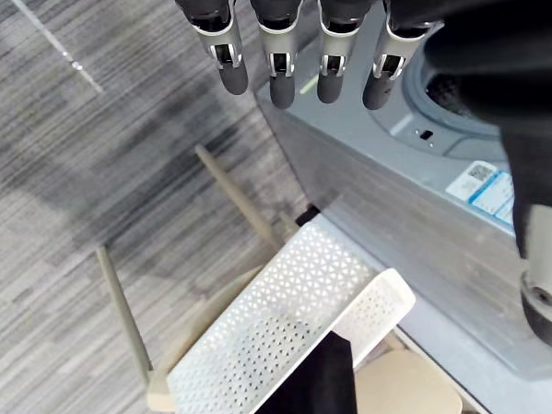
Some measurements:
**How far are the basket located at (287,325) and point (118,391) from each other?**
106.3 cm.

**How distant is point (507,235) from point (221,48)?**
41.3 cm.

**Camera distance of point (221,48)?**
11.6 cm.

